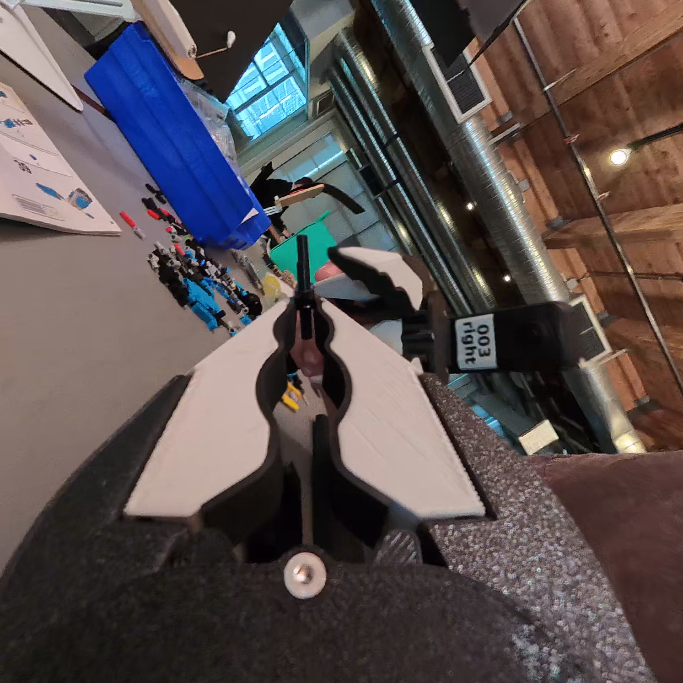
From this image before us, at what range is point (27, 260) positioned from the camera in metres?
0.178

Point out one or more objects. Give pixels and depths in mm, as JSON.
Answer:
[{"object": "blue bin", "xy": [174, 144], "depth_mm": 483}]

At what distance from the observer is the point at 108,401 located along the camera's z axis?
0.178 meters

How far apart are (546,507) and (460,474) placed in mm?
15

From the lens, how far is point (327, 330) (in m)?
0.119

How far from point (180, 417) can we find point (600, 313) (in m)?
5.224

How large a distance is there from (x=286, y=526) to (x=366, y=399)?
9.35 inches

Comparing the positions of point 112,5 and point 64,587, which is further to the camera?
point 112,5

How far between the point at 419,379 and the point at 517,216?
4098 millimetres

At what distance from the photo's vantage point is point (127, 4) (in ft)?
1.103

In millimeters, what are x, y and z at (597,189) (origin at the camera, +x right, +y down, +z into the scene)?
(2285, -1375, 3527)

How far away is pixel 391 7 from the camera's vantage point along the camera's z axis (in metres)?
3.227

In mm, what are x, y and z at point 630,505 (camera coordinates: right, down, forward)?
(251, 144, 350)

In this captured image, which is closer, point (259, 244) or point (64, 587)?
point (64, 587)

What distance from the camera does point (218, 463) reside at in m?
0.070

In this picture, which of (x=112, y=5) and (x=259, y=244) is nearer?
(x=112, y=5)

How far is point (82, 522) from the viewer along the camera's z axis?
58mm

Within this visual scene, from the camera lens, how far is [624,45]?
7.825 feet
